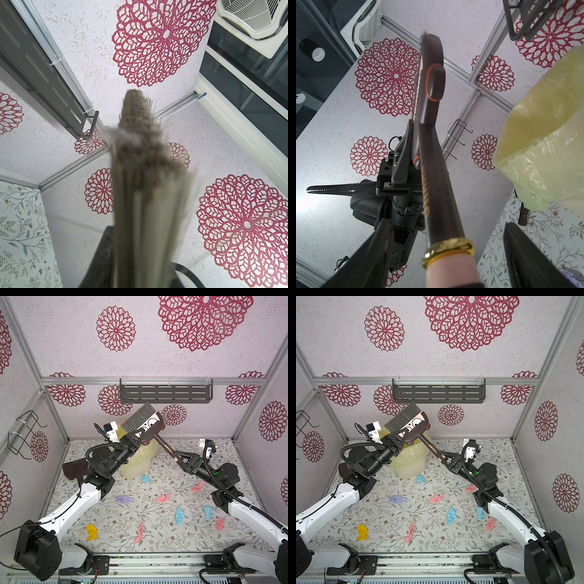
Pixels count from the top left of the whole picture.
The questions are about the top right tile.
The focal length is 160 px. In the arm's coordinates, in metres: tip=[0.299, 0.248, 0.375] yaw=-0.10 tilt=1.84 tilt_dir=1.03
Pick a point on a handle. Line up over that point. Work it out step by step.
Handle: pixel (439, 189)
Where the gripper would land: (447, 232)
Error right in the image ≈ 0.015 m, after correcting for the viewing angle (in raw pixels, the point is left of the landing spot)
Error up in the image ≈ 0.009 m
Image right, in the arm's axes = (cos(yaw), sin(yaw)) = (cos(-0.10), sin(-0.10)) = (0.995, -0.100)
Image up, in the arm's axes = (-sin(yaw), cos(yaw)) = (0.100, 0.995)
Move = error right × image right + error up × image up = 0.015 × (0.995, -0.100) + 0.009 × (0.100, 0.995) = (0.016, 0.007) m
Target = tip + move = (0.299, 0.248) + (0.016, 0.007) = (0.315, 0.255) m
Distance to move = √(0.016² + 0.007²) = 0.017 m
Already lined up (within 0.02 m)? 0.017 < 0.02, so yes
